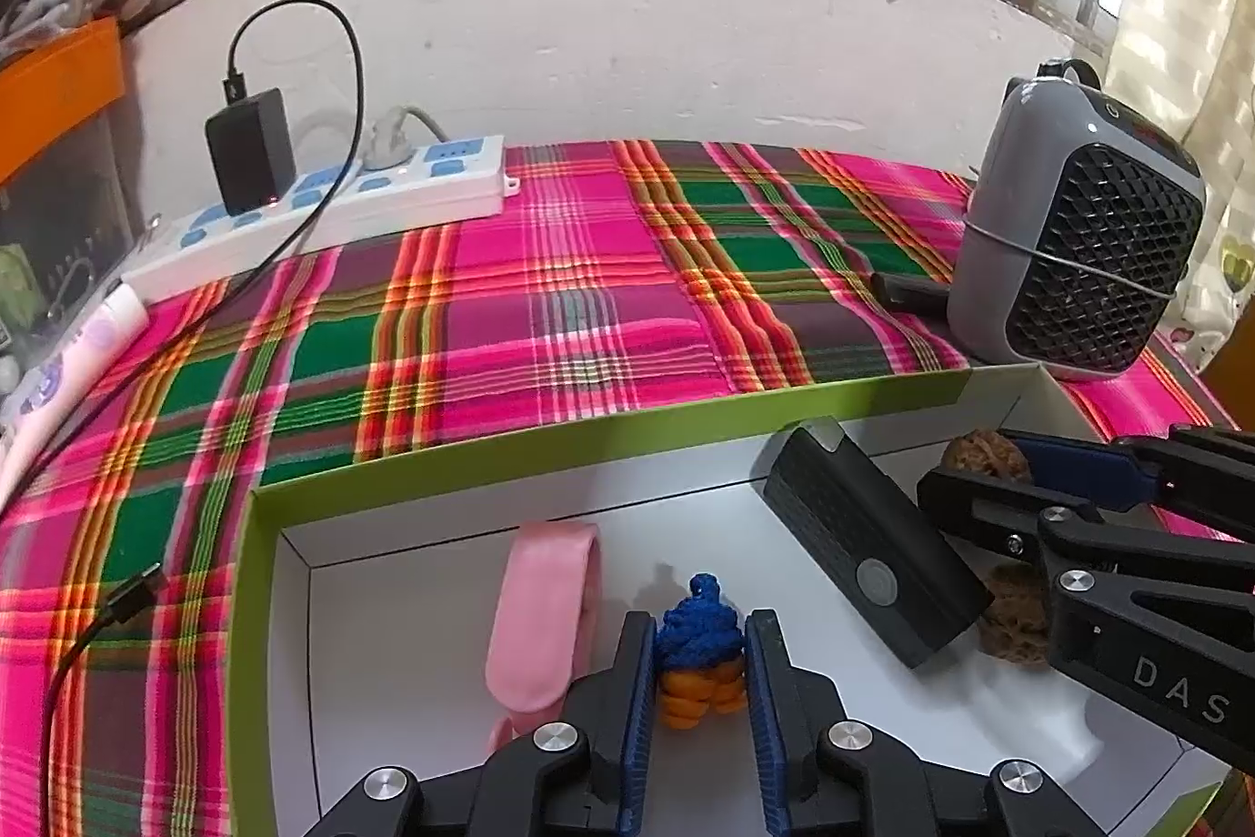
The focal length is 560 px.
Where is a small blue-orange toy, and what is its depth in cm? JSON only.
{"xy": [700, 640], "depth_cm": 10.9}
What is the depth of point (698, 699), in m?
0.11
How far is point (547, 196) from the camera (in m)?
0.28
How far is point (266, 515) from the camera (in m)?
0.10
